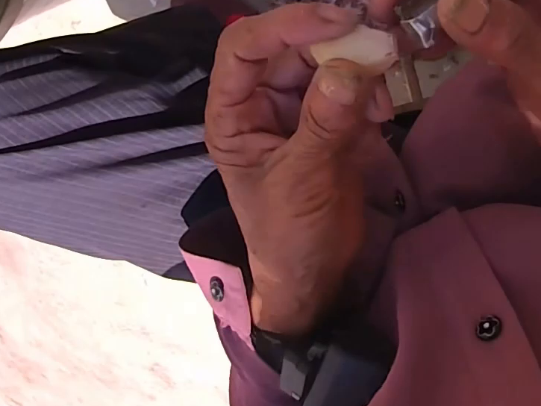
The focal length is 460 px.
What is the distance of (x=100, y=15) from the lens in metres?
0.646

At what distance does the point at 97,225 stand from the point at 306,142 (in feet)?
0.531

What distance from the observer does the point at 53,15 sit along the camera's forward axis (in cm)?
66.0

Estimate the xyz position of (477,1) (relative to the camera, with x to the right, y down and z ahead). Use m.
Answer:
(0.063, -0.063, 0.123)

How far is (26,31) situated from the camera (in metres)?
0.664

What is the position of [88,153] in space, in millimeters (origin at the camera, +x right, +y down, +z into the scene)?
(-107, -26, 252)

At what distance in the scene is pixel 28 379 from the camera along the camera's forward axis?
1364 millimetres

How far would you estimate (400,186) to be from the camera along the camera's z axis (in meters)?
0.268

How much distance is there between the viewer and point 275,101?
0.639 feet

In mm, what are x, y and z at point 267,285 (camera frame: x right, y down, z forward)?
(-2, 39, 216)

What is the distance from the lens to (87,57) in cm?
28.8

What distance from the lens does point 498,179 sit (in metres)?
0.239

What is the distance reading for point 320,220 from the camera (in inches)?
7.21
